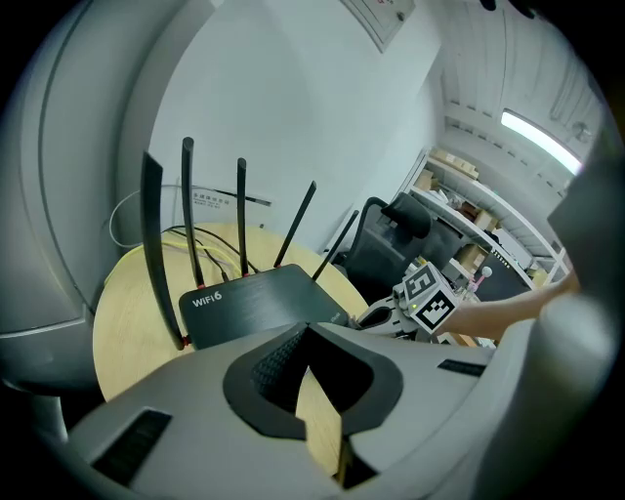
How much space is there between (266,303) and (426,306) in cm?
24.0

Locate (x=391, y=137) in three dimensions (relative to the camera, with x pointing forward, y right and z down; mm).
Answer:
(672, 463, -630)

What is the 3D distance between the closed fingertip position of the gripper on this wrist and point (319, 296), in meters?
0.19

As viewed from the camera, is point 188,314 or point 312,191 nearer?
point 188,314

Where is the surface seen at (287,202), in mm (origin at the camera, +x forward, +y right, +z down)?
(581, -93, -178)

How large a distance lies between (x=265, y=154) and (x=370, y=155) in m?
0.57

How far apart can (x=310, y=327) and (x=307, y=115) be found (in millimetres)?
569

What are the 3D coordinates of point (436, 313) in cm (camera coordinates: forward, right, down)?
(16.8, 18.5, 10.0)

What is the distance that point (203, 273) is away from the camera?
247 millimetres

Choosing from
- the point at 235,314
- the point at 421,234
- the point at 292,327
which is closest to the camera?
the point at 292,327

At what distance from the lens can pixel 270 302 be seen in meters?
0.23

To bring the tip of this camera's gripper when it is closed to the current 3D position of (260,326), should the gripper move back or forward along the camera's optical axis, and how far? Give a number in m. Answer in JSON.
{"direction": "forward", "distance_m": 0.073}

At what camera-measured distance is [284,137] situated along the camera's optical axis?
15.89 inches

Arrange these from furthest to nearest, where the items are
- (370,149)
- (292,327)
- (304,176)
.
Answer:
(370,149) → (304,176) → (292,327)

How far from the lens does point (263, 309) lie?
20.8 centimetres

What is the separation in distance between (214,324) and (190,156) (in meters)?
0.18

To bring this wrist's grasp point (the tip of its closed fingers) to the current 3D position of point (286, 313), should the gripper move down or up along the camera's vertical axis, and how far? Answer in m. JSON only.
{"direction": "down", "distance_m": 0.055}

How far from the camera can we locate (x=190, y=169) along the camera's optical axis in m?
0.10

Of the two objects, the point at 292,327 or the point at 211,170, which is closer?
the point at 292,327

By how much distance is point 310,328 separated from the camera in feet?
0.31

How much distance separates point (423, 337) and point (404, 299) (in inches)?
2.82

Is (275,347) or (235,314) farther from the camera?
(235,314)

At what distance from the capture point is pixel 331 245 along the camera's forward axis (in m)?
1.02

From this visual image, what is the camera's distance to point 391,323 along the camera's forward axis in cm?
22.0

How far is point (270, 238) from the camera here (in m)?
0.48

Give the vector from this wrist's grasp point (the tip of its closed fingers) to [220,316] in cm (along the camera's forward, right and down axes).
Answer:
(5.4, -12.5, 3.8)

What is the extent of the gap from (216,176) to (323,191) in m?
0.45
